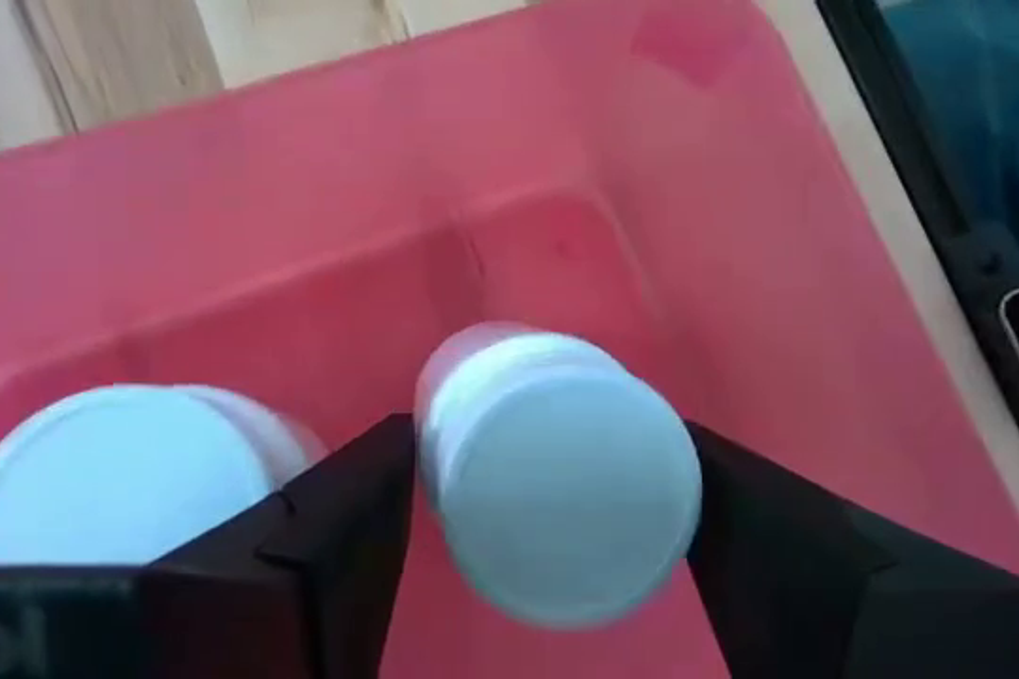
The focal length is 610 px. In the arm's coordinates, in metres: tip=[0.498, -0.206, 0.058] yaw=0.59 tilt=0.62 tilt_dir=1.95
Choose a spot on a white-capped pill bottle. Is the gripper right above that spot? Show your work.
White-capped pill bottle: at (551, 474)
Spot straight below the gripper: (552, 452)
Error right in the picture ~ -0.007 m
Error up in the picture ~ -0.005 m
Picture right, in the arm's axes = (cos(yaw), sin(yaw)) = (cos(0.59), sin(0.59)) = (0.831, 0.556)
Picture up, in the arm's axes = (-sin(yaw), cos(yaw)) = (-0.556, 0.831)
Move = error right * picture right + error up * picture up = -0.007 * (0.831, 0.556) + (-0.005) * (-0.556, 0.831) = (-0.003, -0.008) m
New position = tip + move = (0.498, -0.206) + (-0.003, -0.008) = (0.495, -0.214) m
Distance to move = sqrt((-0.003)**2 + (-0.008)**2) = 0.009 m
Lined up (within 0.02 m)? 0.009 < 0.02, so yes
